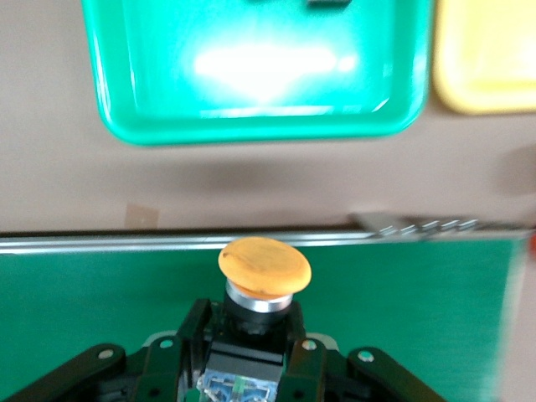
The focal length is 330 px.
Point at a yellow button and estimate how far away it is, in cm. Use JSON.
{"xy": [269, 268], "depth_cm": 13.5}
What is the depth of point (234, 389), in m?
0.138
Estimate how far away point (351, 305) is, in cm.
23.9
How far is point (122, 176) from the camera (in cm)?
28.3
